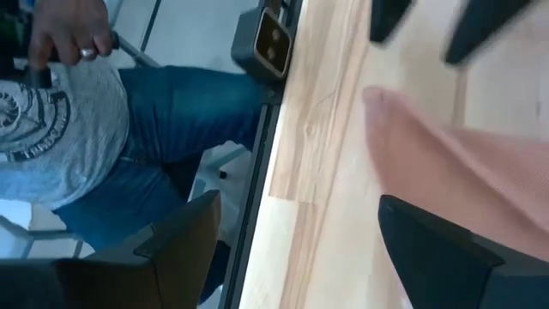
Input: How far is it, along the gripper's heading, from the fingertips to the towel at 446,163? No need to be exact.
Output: 0.07 meters
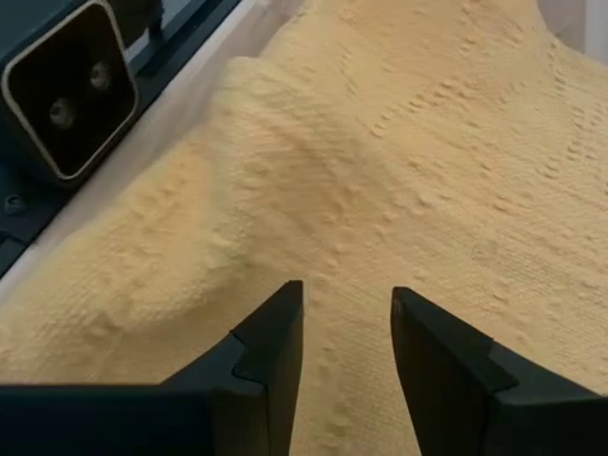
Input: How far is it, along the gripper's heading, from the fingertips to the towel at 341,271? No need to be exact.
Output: 0.03 meters
